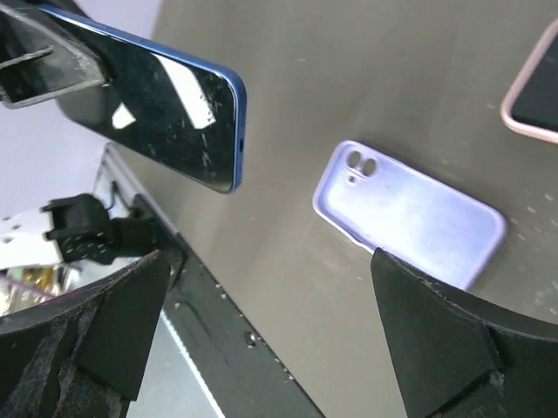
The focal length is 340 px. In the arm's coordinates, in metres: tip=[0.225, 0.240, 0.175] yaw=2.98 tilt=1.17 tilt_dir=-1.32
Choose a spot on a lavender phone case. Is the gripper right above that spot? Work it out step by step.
Lavender phone case: at (396, 209)
Where the gripper would land: (414, 259)
Error right in the image ≈ -0.012 m
Error up in the image ≈ 0.041 m
Image right, in the arm's axes = (cos(yaw), sin(yaw)) = (cos(2.98), sin(2.98)) = (-0.987, 0.161)
Image up, in the arm's axes = (-sin(yaw), cos(yaw)) = (-0.161, -0.987)
Move = error right · image right + error up · image up = -0.012 · (-0.987, 0.161) + 0.041 · (-0.161, -0.987) = (0.005, -0.042) m
Goal = tip + move = (0.225, 0.240) + (0.005, -0.042) = (0.230, 0.198) m
Length of the move = √(0.005² + (-0.042)²) = 0.042 m
Lined up (within 0.02 m)? 0.042 ≥ 0.02, so no
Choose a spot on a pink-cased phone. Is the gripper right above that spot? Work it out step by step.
Pink-cased phone: at (539, 132)
Where the gripper would land: (414, 259)
Error right in the image ≈ 0.088 m
Error up in the image ≈ 0.076 m
Image right, in the arm's axes = (cos(yaw), sin(yaw)) = (cos(2.98), sin(2.98)) = (-0.987, 0.161)
Image up, in the arm's axes = (-sin(yaw), cos(yaw)) = (-0.161, -0.987)
Move = error right · image right + error up · image up = 0.088 · (-0.987, 0.161) + 0.076 · (-0.161, -0.987) = (-0.099, -0.061) m
Goal = tip + move = (0.225, 0.240) + (-0.099, -0.061) = (0.126, 0.179) m
Length of the move = √((-0.099)² + (-0.061)²) = 0.116 m
Lined up (within 0.02 m)? 0.116 ≥ 0.02, so no
